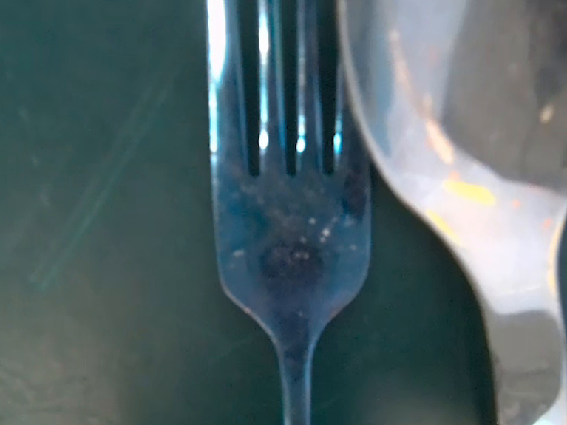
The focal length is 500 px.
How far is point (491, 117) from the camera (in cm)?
7.0
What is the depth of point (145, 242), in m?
0.08
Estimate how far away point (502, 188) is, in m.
0.07
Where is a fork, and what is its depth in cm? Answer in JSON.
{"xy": [287, 188], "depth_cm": 7.6}
